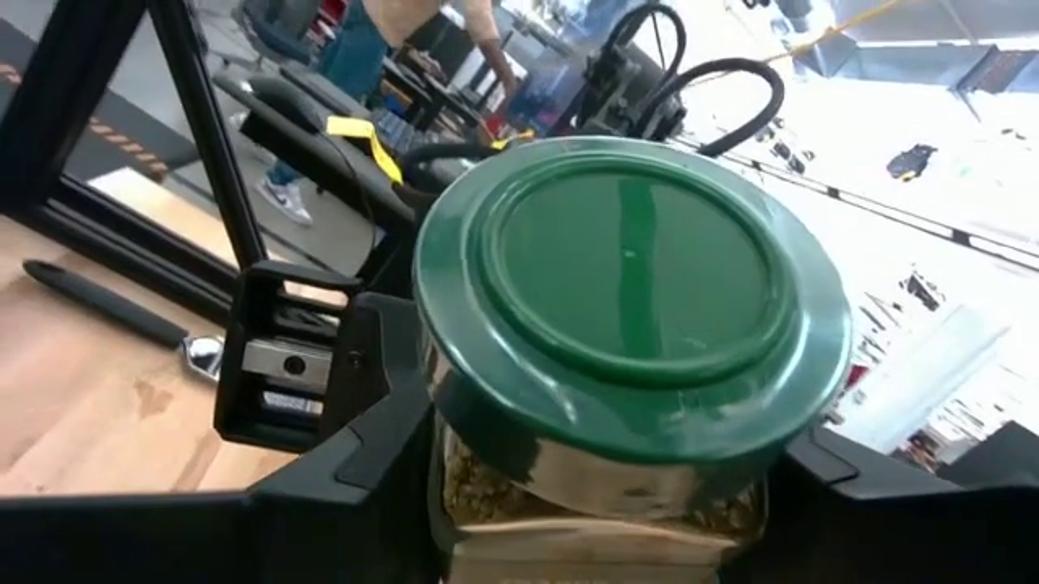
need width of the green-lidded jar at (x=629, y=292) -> 5 cm
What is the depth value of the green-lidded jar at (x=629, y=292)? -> 6 cm
